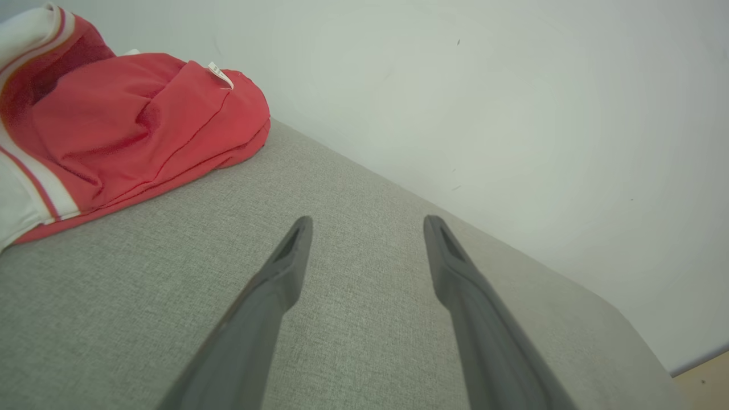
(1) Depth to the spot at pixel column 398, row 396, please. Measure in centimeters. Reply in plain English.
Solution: From where the picture was taken, the spot at pixel column 398, row 396 is about 19.7 centimeters away.
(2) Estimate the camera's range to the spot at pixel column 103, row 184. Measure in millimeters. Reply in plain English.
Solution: The spot at pixel column 103, row 184 has a depth from the camera of 185 millimeters.
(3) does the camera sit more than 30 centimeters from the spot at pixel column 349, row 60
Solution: yes
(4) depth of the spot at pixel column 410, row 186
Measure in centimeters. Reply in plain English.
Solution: The distance from the camera to the spot at pixel column 410, row 186 is 64.5 centimeters.
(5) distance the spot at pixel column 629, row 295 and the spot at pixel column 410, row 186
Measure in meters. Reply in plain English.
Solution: In the real scene, the spot at pixel column 629, row 295 and the spot at pixel column 410, row 186 are separated by 0.770 meters, point to point.
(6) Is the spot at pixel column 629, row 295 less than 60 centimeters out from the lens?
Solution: no
